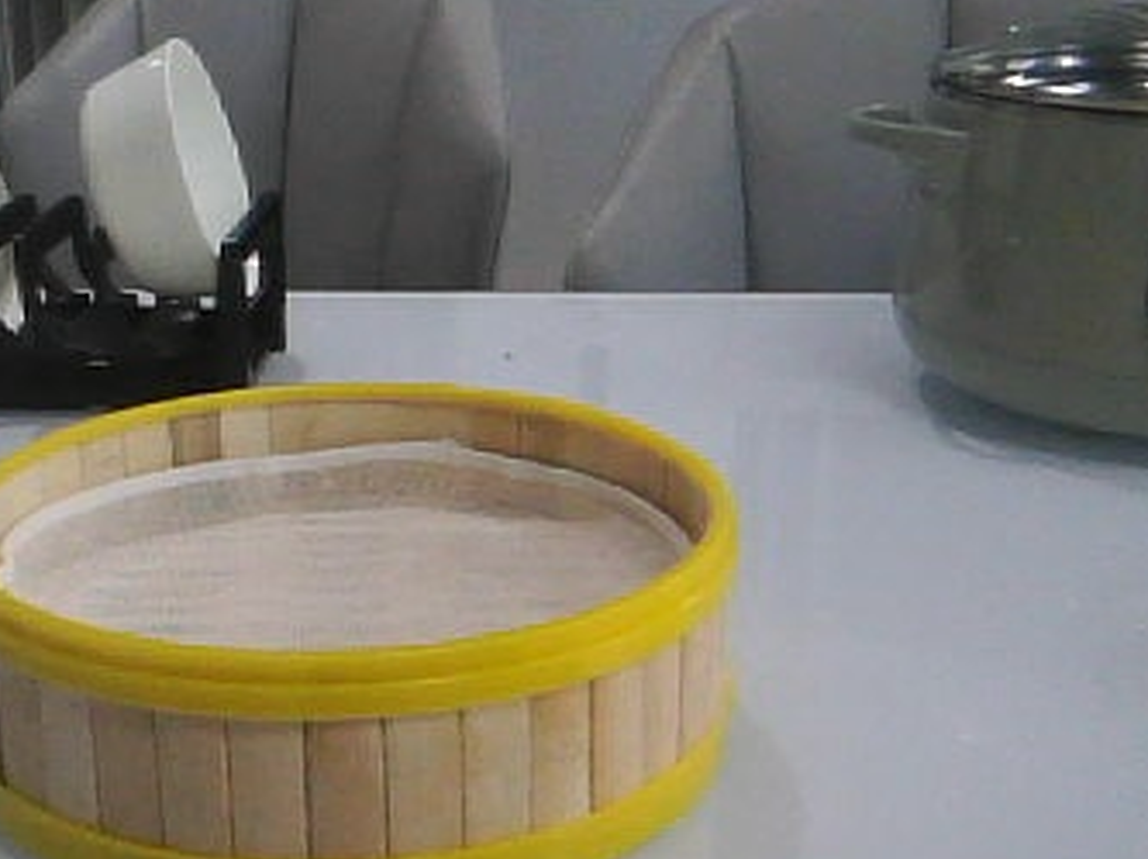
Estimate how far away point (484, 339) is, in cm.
89.9
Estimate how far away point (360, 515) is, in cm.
57.0
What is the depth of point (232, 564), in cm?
52.9
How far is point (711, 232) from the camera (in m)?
1.061
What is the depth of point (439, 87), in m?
1.480
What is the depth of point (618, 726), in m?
0.411
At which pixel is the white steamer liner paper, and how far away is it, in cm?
(329, 546), 54.6 cm
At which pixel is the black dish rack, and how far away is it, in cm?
(32, 339), 75.7 cm
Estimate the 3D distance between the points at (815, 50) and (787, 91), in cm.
3.6
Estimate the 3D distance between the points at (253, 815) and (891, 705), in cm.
21.2
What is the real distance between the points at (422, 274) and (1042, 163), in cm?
85.8
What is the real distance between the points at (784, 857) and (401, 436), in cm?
21.5
